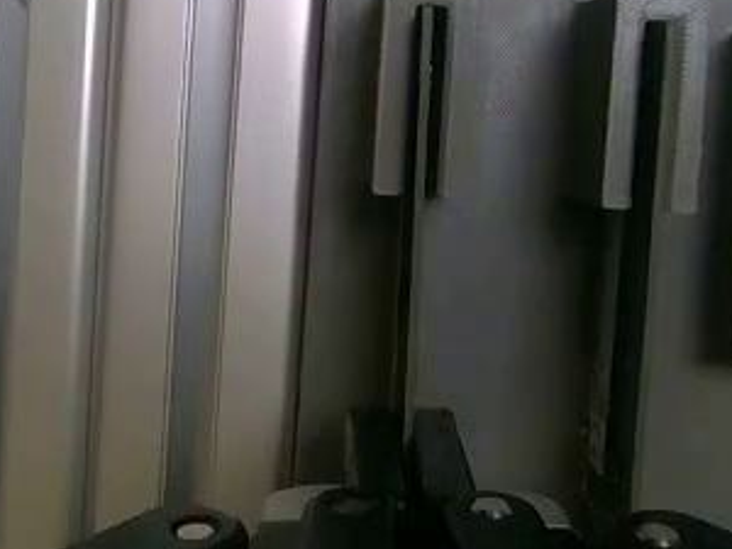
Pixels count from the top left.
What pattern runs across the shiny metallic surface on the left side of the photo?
It has long, roughly vertical ridges and grooves.
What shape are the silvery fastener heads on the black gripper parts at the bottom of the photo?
Round
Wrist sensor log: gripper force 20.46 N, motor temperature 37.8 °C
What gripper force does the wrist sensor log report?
20.46 N
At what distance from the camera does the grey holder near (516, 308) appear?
177 millimeters.
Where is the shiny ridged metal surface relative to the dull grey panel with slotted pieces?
To the left of it
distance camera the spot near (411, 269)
158 millimeters.
